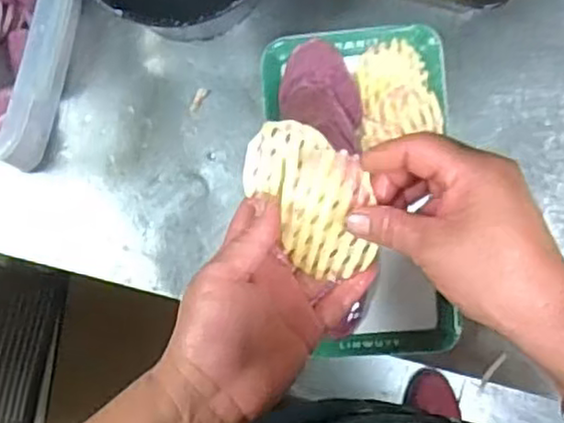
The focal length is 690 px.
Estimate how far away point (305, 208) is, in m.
0.397
